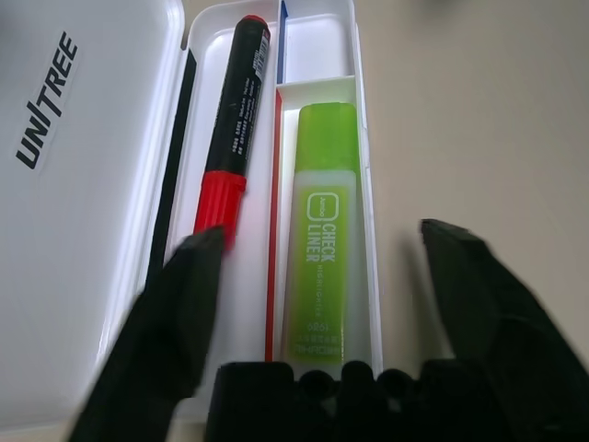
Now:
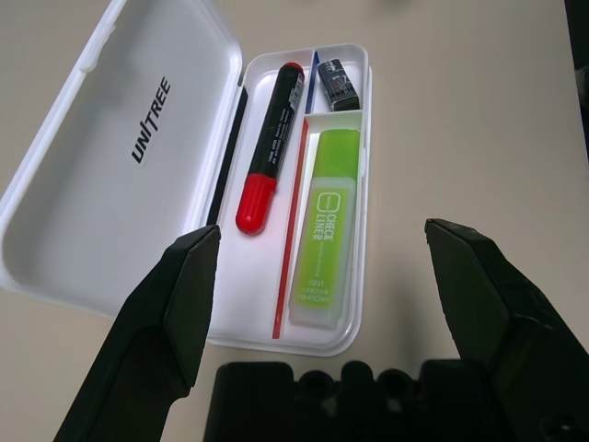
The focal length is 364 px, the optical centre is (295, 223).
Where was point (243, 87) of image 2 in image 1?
[189, 52]
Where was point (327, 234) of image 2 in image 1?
[325, 253]
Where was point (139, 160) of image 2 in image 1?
[32, 164]
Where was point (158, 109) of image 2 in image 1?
[60, 82]
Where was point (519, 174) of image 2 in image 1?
[563, 153]
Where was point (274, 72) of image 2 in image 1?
[230, 30]
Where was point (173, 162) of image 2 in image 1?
[93, 162]
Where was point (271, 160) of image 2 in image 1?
[237, 150]
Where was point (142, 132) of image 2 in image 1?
[32, 119]
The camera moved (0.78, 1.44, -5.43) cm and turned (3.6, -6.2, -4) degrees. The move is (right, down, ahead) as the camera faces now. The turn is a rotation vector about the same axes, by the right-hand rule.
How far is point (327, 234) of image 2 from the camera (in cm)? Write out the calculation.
In image 1: (325, 253)
Lens distortion: small
Corrected for the turn = (325, 253) rotated by (-3.6, 6.2, 4) degrees = (362, 280)
Parallax in y = 280 - 234 = 46 px
Pixels from centre = 280 - 223 = 57 px
Depth = (focal length * move down - pixels from centre * move ahead) / parallax = (364 * 1.44 - 57 * (-5.43)) / 46 = (524.16 - (-309.51)) / 46 = 833.67 / 46 = 18.1 cm
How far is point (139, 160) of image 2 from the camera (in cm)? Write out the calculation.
In image 1: (32, 164)
Lens distortion: small
Corrected for the turn = (32, 164) rotated by (-3.6, 6.2, 4) degrees = (93, 175)
Parallax in x = 93 - 139 = -46 px
Pixels from centre = 93 - 295 = -202 px
Depth = (focal length * move right - pixels from centre * move ahead) / parallax = (364 * 0.78 - (-202) * (-5.43)) / (-46) = (283.92 - 1096.86) / (-46) = -812.94 / (-46) = 17.7 cm
